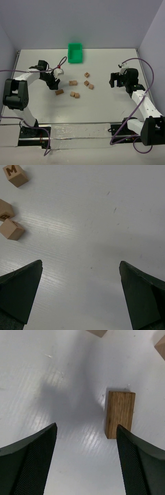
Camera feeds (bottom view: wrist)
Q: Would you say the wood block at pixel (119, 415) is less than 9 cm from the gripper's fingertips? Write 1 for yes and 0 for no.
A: 1
